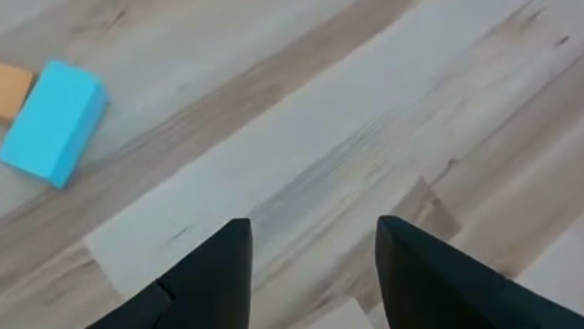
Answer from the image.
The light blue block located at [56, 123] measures 36 mm across.
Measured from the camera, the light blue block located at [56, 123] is 259 mm away.
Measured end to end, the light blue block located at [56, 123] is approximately 60 mm.
